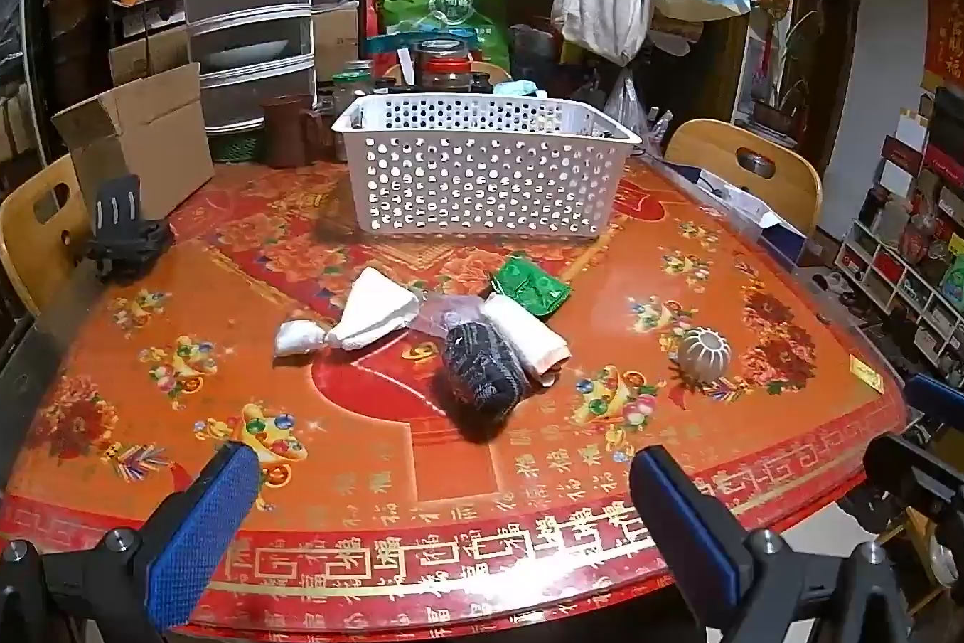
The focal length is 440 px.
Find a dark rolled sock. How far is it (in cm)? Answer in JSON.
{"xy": [482, 365], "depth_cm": 25.6}
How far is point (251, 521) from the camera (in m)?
0.210
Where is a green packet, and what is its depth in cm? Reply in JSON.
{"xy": [529, 285], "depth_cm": 37.1}
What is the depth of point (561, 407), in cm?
28.3
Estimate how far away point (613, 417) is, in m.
0.276
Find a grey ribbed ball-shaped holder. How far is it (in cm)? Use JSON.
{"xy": [704, 355], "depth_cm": 27.6}
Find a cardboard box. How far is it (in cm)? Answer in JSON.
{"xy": [137, 145], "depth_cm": 41.9}
